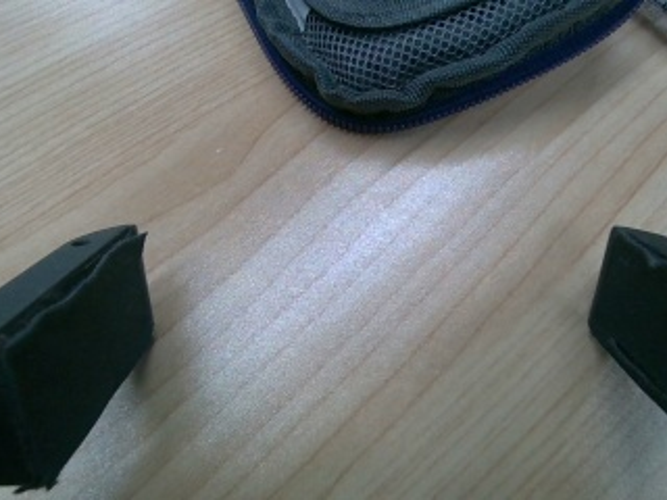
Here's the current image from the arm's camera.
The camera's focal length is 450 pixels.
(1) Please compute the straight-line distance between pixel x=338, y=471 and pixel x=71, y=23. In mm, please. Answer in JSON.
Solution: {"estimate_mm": 140}
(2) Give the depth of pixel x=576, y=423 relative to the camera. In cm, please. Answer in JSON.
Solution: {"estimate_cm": 8.9}
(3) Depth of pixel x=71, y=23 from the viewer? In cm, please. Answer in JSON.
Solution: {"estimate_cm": 13.1}
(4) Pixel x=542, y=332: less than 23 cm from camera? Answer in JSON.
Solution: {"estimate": true}
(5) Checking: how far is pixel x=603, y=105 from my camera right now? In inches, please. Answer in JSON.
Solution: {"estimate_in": 4.7}
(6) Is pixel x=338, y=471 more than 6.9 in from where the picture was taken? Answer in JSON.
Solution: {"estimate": false}
